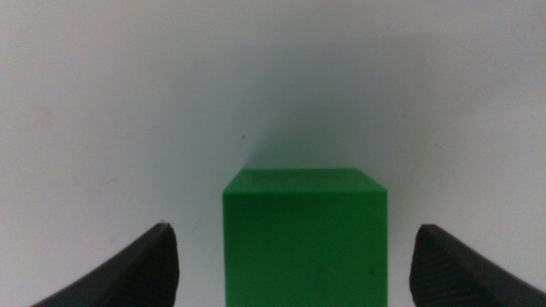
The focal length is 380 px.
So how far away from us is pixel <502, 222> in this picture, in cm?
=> around 16.4 centimeters
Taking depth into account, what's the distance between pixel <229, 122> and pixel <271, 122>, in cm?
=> around 1.8 centimeters
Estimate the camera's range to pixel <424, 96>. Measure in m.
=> around 0.161 meters
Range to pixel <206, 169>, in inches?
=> around 6.5 inches
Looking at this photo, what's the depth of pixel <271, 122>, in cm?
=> around 16.3 centimeters
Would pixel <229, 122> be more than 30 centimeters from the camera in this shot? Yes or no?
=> no
